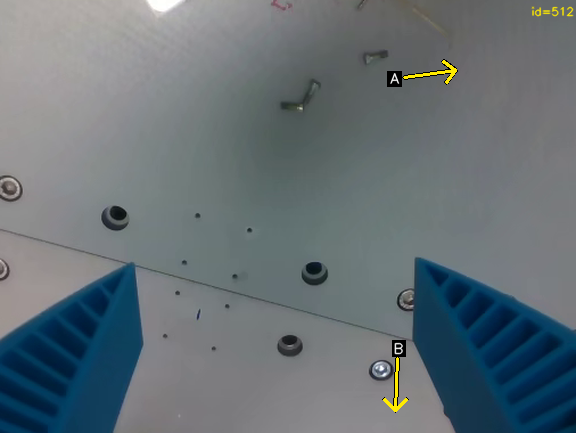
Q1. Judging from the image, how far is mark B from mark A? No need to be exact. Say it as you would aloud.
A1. Twenty-five centimetres

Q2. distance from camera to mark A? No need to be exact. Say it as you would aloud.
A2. Forty-three centimetres

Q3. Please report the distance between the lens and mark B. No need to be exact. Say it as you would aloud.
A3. Fifty-one centimetres

